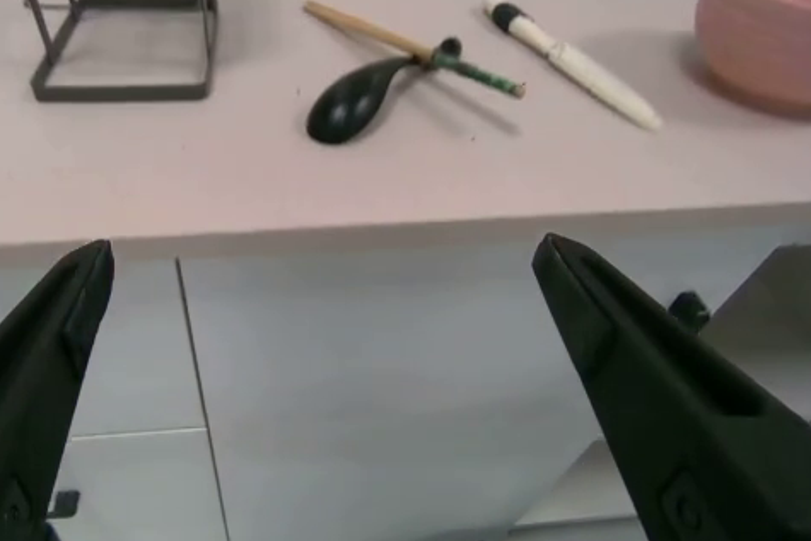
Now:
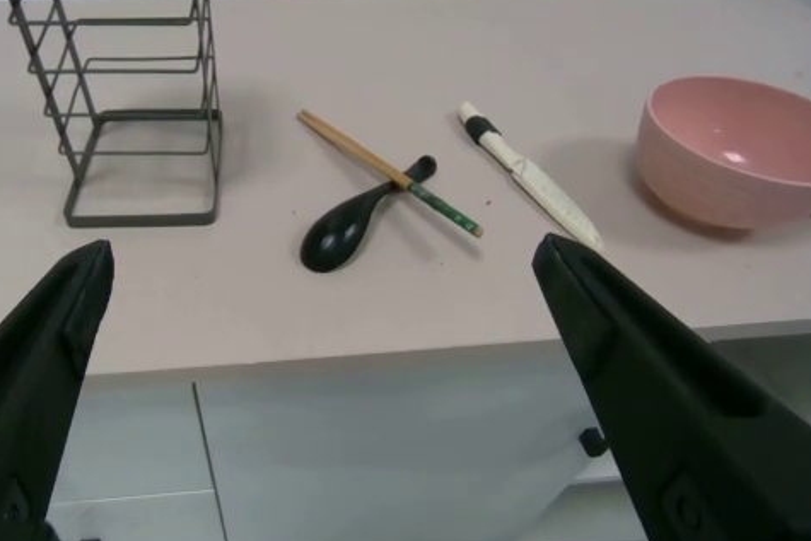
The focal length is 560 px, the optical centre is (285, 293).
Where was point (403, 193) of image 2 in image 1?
[426, 74]
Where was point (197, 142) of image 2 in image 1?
[189, 27]
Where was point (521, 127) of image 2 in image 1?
[558, 18]
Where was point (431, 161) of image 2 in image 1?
[456, 43]
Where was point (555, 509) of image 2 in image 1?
[577, 475]
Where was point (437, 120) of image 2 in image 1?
[461, 12]
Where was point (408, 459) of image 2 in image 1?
[428, 388]
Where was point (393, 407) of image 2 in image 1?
[414, 311]
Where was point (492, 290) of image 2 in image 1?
[534, 164]
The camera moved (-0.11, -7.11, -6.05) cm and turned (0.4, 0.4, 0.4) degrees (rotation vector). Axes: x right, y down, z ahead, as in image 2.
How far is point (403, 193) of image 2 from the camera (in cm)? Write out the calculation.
In image 1: (426, 74)
Lens distortion: small
With the camera's turn undone = (426, 74) rotated by (-0.4, -0.4, -0.4) degrees = (420, 78)
Shift in y = 78 − 193 = -115 px
Pixels from centre = 78 − 293 = -215 px
Depth = (focal length × move down − pixels from centre × move ahead) ÷ shift = (560 × (-7.11) − (-215) × (-6.05)) ÷ (-115) = (-3981.6 − 1300.75) ÷ (-115) = -5282.35 ÷ (-115) = 45.9 cm
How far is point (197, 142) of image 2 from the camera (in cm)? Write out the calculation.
In image 1: (189, 27)
Lens distortion: small
With the camera's turn undone = (189, 27) rotated by (-0.4, -0.4, -0.4) degrees = (183, 32)
Shift in y = 32 − 142 = -110 px
Pixels from centre = 32 − 293 = -261 px
Depth = (focal length × move down − pixels from centre × move ahead) ÷ shift = (560 × (-7.11) − (-261) × (-6.05)) ÷ (-110) = (-3981.6 − 1579.05) ÷ (-110) = -5560.65 ÷ (-110) = 50.6 cm
